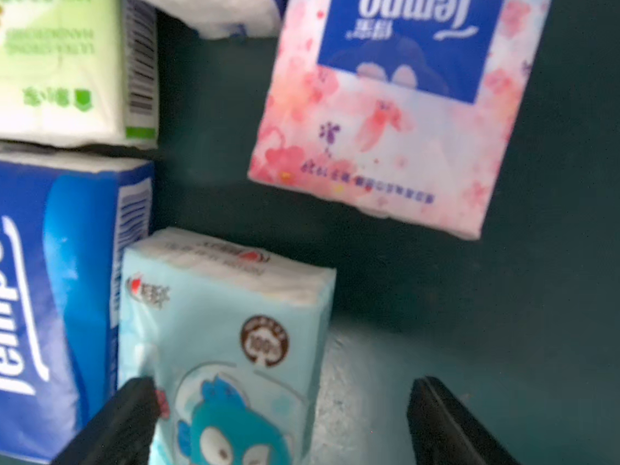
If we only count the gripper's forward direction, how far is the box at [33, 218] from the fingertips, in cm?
1.3
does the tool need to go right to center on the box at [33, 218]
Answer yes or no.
no
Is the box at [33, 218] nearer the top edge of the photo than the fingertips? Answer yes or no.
yes
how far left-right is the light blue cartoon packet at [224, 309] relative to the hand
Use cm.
left: 1.4
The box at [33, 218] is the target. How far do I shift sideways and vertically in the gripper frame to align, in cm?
left: 5.9; up: 4.5
